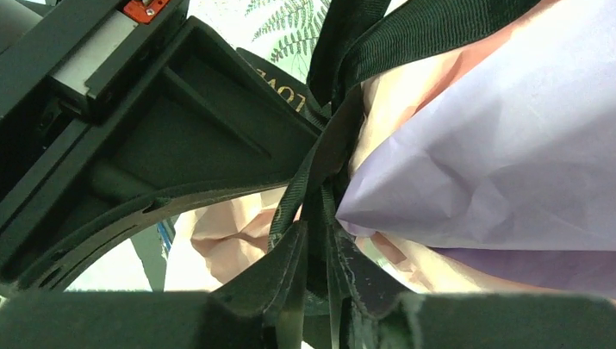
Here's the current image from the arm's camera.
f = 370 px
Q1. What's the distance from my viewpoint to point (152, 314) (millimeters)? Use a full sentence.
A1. Point (152, 314) sits 33 millimeters from the camera.

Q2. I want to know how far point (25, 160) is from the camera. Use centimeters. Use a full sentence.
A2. In camera coordinates, point (25, 160) has a depth of 10.5 centimeters.

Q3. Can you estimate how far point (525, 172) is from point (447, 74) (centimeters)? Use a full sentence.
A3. A string stretched from point (447, 74) to point (525, 172) would measure 4.1 centimeters.

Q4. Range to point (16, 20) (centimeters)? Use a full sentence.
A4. The camera sees point (16, 20) at a depth of 10.8 centimeters.

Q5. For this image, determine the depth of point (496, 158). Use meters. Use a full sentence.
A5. Point (496, 158) has a depth from the camera of 0.108 meters.

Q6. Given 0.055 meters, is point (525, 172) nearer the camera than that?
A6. Nope

